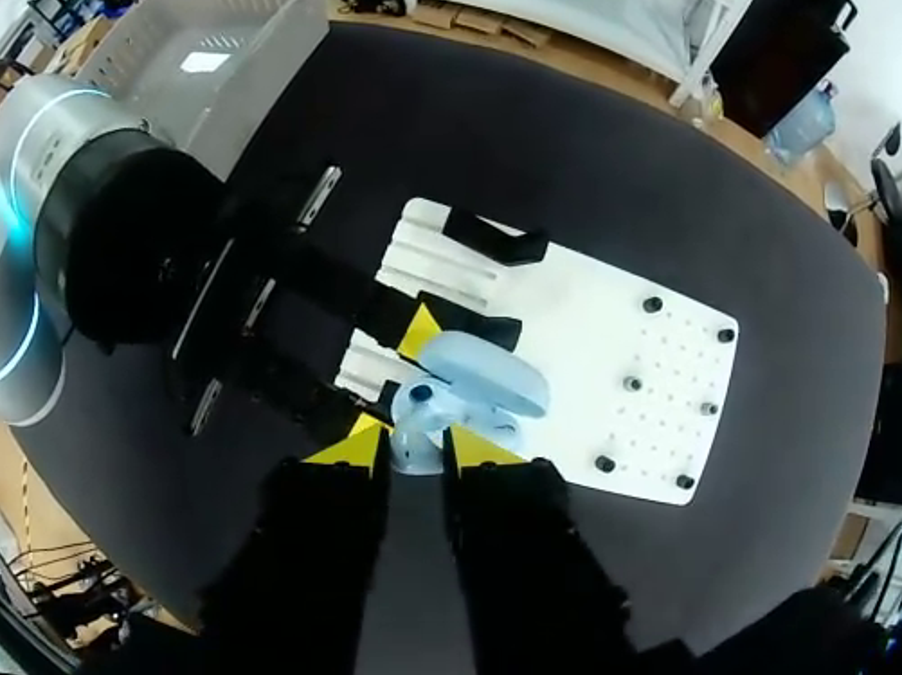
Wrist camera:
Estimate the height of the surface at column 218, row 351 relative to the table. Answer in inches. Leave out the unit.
5

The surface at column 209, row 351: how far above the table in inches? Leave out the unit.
5

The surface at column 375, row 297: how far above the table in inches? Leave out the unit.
5

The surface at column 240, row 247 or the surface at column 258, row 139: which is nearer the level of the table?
surface at column 258, row 139

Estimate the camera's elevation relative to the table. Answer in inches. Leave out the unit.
10

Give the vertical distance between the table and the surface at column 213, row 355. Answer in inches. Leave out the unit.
5

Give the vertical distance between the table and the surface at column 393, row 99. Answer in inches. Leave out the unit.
0

